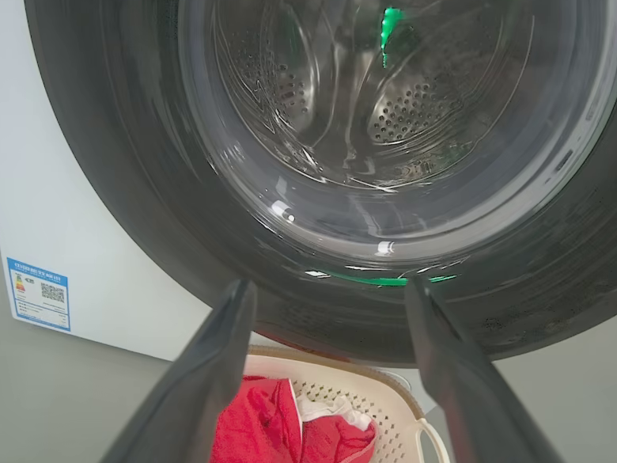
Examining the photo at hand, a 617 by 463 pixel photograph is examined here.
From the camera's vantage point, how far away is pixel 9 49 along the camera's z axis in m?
0.319

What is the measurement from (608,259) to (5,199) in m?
0.568

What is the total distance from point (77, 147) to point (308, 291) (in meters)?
0.240

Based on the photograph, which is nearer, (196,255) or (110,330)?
(196,255)

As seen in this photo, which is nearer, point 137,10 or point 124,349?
point 137,10

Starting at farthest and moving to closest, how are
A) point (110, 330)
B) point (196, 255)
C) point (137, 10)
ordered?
point (110, 330) > point (196, 255) > point (137, 10)

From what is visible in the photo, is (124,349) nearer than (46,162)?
No

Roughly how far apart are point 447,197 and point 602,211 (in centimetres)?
12.7

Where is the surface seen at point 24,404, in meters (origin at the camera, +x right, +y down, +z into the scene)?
(-0.332, 0.203, 0.462)

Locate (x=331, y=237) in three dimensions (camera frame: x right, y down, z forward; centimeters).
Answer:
(2.4, 0.6, 38.8)

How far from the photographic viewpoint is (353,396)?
0.512m

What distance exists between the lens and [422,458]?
0.443 m

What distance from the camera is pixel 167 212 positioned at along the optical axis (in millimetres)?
358

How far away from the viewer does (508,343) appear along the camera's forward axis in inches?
13.07

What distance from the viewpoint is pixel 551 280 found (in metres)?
0.315

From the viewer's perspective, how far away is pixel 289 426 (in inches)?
17.10

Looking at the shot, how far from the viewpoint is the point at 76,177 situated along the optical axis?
0.387 m

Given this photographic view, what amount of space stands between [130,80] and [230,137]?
0.310 ft

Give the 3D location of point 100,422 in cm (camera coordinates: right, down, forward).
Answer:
(-25.1, 23.0, 47.6)

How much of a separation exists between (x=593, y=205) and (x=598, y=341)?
40.90 inches

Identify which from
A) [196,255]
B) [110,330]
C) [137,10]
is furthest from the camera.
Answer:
[110,330]

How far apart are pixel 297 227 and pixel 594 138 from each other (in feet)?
0.853

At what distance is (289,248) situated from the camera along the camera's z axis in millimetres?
380
